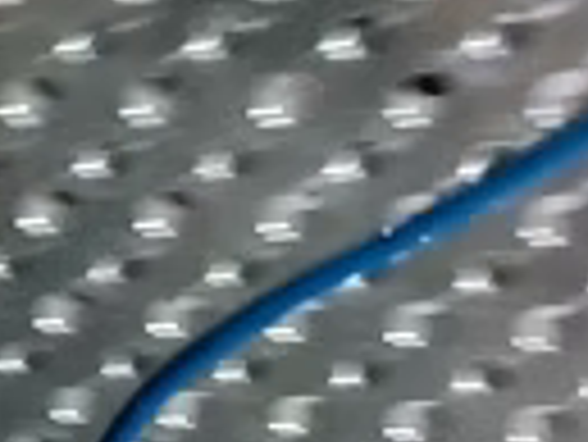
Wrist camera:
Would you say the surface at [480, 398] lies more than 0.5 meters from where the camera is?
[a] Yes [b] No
[b] No
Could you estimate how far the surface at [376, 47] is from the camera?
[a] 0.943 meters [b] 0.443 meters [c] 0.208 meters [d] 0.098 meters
[c] 0.208 meters
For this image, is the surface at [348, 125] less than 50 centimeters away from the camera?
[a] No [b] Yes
[b] Yes
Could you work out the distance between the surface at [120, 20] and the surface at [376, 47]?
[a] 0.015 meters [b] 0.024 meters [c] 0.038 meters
[c] 0.038 meters
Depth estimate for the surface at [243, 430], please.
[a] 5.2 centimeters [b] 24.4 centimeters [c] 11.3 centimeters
[b] 24.4 centimeters
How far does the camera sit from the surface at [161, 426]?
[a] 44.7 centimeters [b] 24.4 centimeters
[b] 24.4 centimeters
